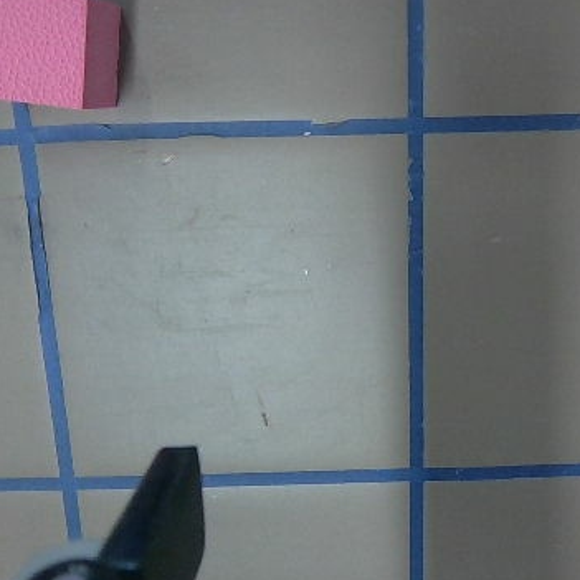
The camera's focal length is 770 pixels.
To center the pinkish-red block located at (42,43) on the tool axis, the gripper moves 19.4 cm left and 10.3 cm up.
The camera sees the pinkish-red block located at (42,43) at a depth of 40.6 cm.
